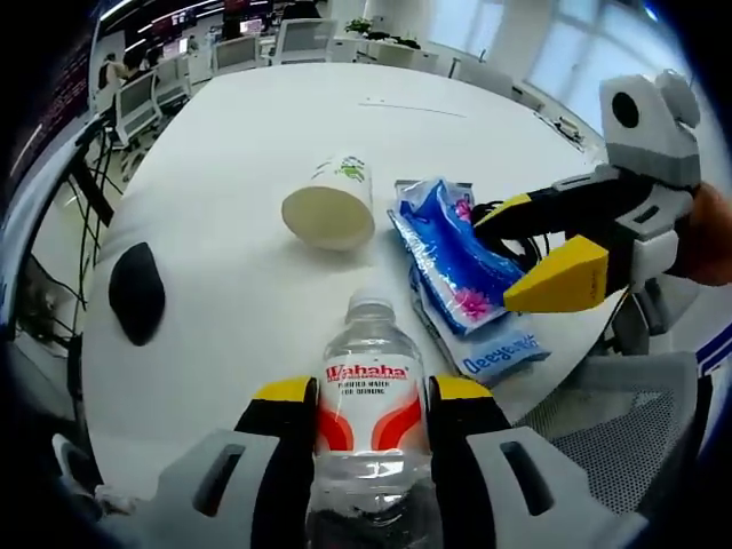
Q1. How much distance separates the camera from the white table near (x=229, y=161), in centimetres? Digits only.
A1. 26.2

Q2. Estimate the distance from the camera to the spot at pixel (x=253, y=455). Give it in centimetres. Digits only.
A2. 4.9

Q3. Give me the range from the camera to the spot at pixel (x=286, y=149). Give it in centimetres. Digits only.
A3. 29.0

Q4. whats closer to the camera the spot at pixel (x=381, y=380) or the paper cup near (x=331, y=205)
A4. spot at pixel (x=381, y=380)

